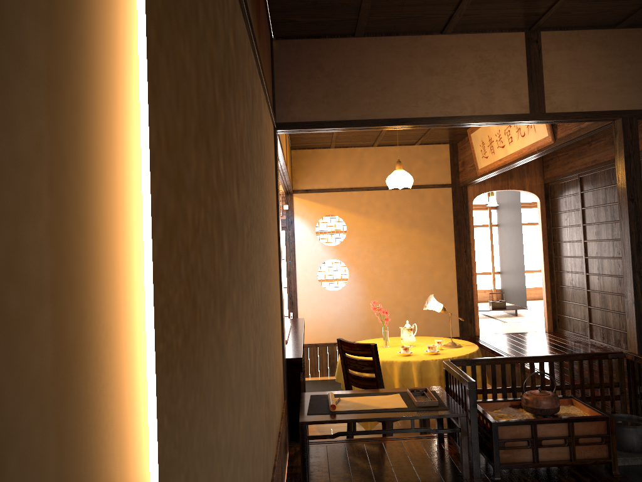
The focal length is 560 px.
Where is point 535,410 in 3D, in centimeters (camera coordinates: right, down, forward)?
(116, 100, 300)

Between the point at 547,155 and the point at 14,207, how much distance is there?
25.4 ft

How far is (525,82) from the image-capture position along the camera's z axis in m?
3.63

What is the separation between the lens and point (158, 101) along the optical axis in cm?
71

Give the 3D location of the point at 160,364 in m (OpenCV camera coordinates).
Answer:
(-0.19, 0.17, 0.67)

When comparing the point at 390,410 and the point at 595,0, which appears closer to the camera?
the point at 390,410

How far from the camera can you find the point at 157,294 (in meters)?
0.67

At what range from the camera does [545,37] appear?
3.65m

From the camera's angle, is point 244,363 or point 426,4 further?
point 426,4

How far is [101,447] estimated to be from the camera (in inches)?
25.1

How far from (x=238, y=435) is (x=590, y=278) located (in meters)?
6.12

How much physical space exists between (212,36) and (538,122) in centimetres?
301

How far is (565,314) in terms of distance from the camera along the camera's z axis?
7.23 meters

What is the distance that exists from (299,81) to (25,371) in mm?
3302

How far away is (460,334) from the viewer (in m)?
7.41

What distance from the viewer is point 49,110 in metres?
0.53

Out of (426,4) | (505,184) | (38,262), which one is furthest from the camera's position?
(505,184)

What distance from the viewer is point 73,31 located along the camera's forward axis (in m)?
0.60

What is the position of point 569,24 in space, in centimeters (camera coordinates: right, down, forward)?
(161, -129, 359)

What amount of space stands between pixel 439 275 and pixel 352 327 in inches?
53.7

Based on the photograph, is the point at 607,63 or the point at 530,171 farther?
the point at 530,171

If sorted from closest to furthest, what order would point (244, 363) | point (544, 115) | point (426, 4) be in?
point (244, 363)
point (426, 4)
point (544, 115)

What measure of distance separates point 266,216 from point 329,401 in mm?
1218
